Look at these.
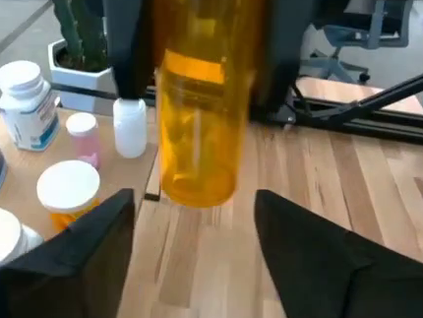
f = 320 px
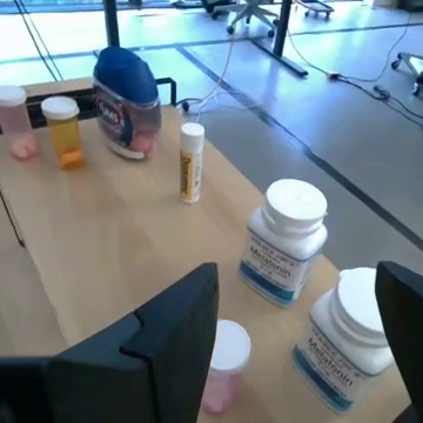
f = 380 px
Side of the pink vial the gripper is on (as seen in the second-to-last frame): right
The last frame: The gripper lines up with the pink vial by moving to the left.
